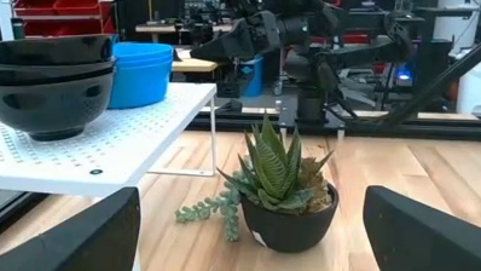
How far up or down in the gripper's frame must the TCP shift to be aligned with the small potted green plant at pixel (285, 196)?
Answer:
0.126 meters down
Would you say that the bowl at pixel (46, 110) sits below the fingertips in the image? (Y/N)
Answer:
N
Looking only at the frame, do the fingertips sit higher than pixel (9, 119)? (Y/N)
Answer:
N
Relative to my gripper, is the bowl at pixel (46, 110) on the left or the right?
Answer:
Left
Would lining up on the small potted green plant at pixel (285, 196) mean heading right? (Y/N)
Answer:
Y
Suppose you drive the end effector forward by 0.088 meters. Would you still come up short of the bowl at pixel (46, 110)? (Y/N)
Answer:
Y
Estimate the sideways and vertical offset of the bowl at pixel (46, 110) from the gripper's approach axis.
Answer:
0.147 meters left, 0.027 meters down
